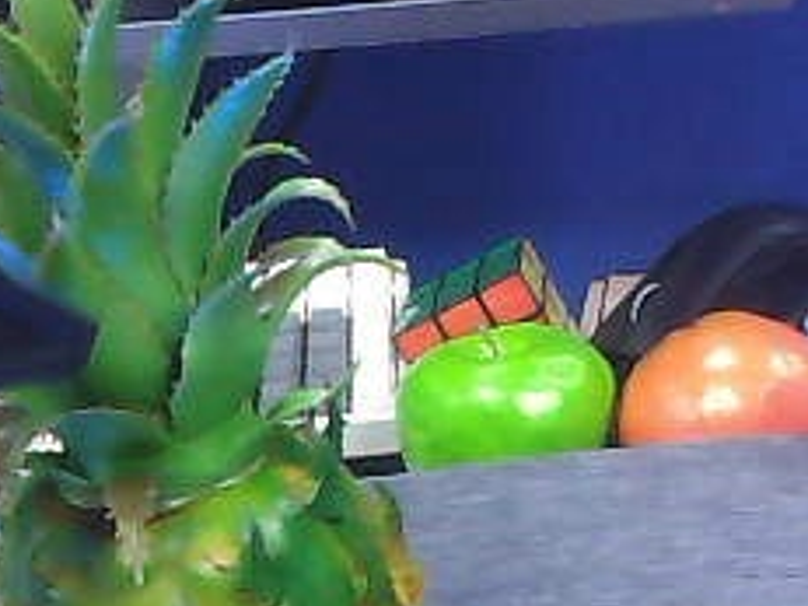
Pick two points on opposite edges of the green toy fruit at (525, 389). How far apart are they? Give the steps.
True size ≈ 7.5 cm
Opposite edges: (400, 405), (615, 378)
Size in the image = √((615 − 400)² + (405 − 378)²) = 217 px
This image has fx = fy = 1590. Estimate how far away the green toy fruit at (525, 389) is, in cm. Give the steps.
Distance = focal length × true size / size in the image = 1590 × 7.5 / 217 = 55.0 cm
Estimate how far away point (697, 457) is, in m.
0.49
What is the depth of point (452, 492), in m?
0.51
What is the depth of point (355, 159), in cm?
76.0
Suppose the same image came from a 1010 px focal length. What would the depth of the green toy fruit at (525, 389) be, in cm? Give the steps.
Distance = focal length × true size / size in the image = 1010 × 7.5 / 217 = 34.9 cm
